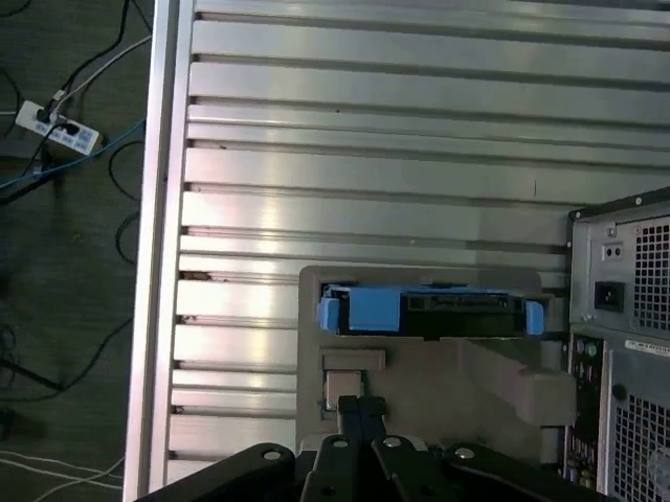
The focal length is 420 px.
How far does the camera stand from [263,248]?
375 millimetres

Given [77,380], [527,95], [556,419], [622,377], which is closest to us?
[556,419]

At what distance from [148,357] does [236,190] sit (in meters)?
0.168

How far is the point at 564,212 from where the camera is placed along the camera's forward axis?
1.255 feet

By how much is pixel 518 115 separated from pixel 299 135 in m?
0.205

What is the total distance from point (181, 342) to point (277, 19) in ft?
1.017

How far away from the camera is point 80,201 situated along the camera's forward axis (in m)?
1.188

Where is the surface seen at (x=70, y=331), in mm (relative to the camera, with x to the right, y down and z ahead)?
(-745, 214, 1170)

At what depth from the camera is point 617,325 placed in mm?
328

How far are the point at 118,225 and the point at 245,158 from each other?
3.191ft

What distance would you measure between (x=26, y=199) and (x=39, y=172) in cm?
10.0

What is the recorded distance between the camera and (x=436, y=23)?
15.24 inches

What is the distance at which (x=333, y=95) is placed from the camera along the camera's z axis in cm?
38.2

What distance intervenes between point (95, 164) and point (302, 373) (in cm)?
112.6

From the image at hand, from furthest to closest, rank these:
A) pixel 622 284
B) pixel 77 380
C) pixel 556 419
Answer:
pixel 77 380 → pixel 622 284 → pixel 556 419

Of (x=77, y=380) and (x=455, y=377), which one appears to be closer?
(x=455, y=377)

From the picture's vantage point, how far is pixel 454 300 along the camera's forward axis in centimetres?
22.2

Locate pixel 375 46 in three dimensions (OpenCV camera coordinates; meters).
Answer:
(0.040, -0.195, 0.385)

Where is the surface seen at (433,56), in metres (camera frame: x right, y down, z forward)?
(0.095, -0.186, 0.386)

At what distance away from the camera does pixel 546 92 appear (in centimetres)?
38.7

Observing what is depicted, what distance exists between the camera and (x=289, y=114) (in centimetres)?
38.1

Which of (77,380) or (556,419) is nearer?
(556,419)

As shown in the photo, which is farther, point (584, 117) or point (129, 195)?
point (129, 195)
